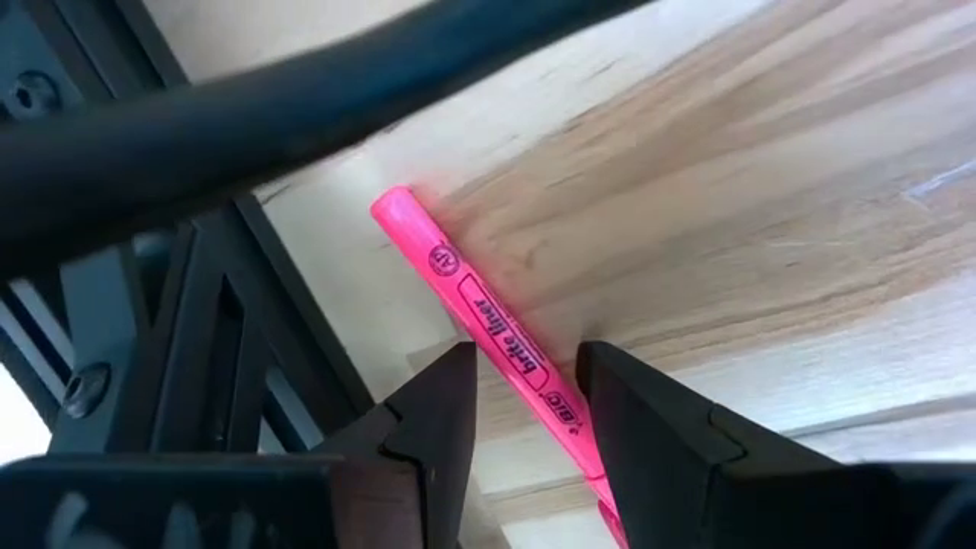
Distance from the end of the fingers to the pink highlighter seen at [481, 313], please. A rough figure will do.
2 centimeters
